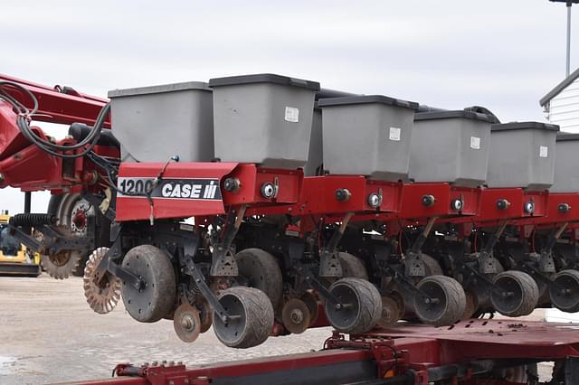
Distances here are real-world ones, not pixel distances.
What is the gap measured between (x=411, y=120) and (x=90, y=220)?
2450 mm

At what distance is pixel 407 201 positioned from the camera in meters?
7.75

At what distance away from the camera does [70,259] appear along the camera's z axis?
6859 mm

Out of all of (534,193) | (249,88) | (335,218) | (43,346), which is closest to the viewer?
(249,88)

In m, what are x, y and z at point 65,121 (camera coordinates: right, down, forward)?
(-1.67, -0.53, 7.13)

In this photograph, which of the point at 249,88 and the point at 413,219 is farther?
the point at 413,219

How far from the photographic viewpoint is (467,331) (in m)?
8.27

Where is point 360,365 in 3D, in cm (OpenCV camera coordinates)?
(50, 122, 671)

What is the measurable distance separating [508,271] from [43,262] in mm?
4161

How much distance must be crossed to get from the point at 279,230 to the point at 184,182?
4.50 ft

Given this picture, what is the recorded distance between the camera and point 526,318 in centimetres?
1584

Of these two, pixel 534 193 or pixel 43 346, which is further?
pixel 43 346

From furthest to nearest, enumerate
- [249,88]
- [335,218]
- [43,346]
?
[43,346], [335,218], [249,88]

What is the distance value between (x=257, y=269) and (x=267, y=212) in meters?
0.44

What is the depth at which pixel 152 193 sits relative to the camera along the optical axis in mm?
6145

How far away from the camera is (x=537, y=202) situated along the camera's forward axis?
8766 millimetres

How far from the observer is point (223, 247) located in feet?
19.9

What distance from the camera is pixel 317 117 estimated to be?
7328 mm

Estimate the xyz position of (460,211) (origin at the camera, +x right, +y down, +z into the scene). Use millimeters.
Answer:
(1416, 161, 7895)

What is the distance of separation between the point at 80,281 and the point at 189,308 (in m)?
26.1

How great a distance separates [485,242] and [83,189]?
4.22 m

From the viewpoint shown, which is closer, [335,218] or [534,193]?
[335,218]

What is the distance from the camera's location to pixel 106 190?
665 centimetres
